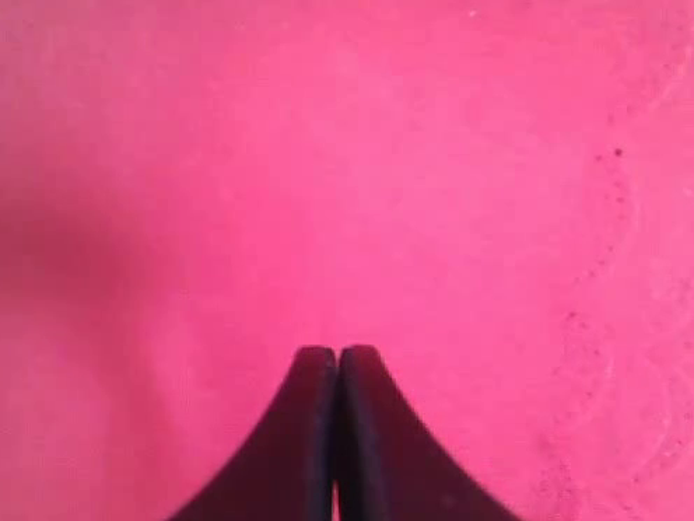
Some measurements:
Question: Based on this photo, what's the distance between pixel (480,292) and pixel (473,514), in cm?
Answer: Approx. 8.3 cm

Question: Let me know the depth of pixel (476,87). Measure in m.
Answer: Approx. 0.134 m

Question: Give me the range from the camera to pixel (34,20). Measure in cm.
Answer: Approx. 13.6 cm

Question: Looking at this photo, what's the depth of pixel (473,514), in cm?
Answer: Approx. 7.2 cm

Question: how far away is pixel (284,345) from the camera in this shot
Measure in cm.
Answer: Approx. 16.0 cm

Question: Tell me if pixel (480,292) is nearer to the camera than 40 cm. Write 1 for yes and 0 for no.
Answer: 1

